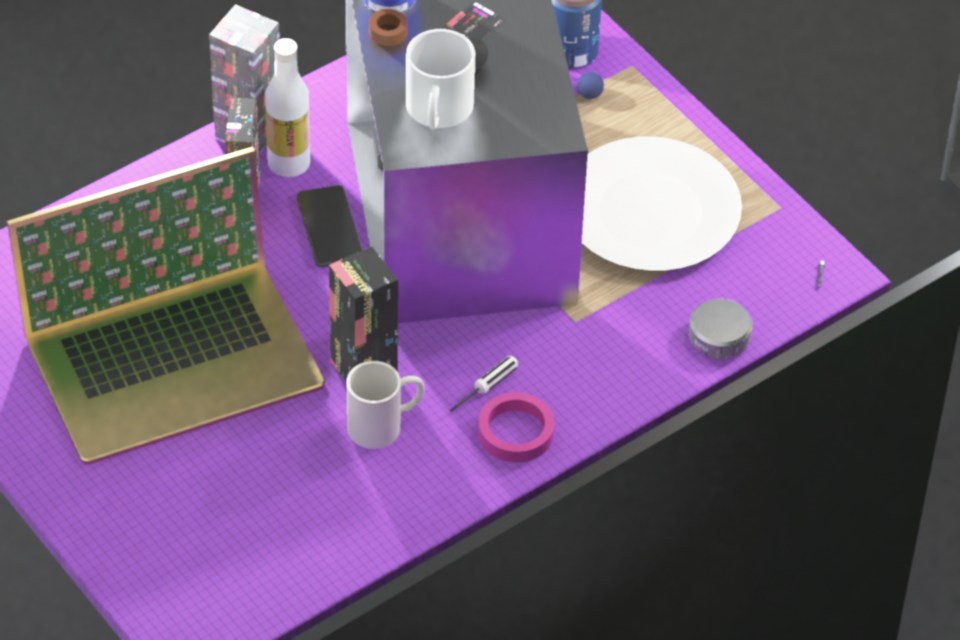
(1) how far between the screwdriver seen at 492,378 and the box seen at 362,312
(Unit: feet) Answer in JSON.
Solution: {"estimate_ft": 0.7}
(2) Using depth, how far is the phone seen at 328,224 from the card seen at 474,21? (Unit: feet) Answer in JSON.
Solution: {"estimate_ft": 1.2}
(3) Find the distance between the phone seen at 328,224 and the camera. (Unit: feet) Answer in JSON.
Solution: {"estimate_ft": 15.8}
